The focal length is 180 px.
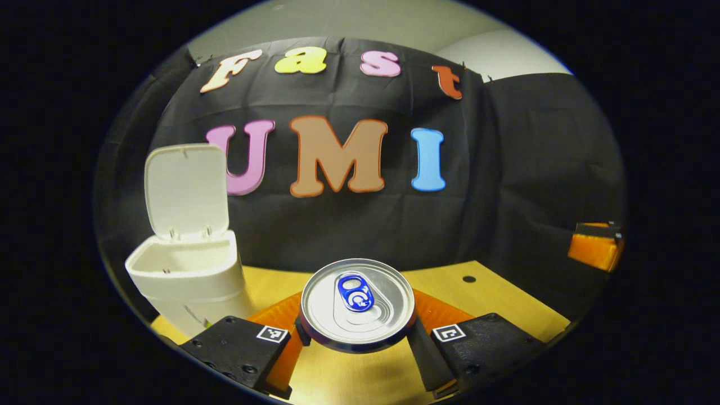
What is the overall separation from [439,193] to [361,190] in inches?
11.76

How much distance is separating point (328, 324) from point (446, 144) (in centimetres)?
71.1

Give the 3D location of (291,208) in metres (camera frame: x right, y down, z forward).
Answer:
(-0.242, 0.018, 0.592)

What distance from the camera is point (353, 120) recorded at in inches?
22.19

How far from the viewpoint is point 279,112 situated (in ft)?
1.69

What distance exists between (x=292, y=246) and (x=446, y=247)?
24.79 inches

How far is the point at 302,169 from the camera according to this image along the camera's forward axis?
0.56 meters

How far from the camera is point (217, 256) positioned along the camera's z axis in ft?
0.87

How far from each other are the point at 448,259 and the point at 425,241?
0.16 m

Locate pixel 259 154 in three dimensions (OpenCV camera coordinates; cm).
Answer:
(-35.0, -19.8, 52.8)

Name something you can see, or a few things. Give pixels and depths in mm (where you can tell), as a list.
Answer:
- pop can (357, 304): 93 mm
- white garbage bin (188, 282)

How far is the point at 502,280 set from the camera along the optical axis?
470 mm

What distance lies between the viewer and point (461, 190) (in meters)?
0.62

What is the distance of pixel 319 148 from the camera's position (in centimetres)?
55.0

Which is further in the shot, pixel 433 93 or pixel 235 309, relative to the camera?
pixel 433 93

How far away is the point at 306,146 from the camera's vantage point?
1.761 ft

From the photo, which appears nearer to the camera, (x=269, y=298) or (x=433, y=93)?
(x=269, y=298)

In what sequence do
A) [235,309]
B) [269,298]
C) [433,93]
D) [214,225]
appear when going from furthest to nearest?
[433,93] > [269,298] > [214,225] > [235,309]
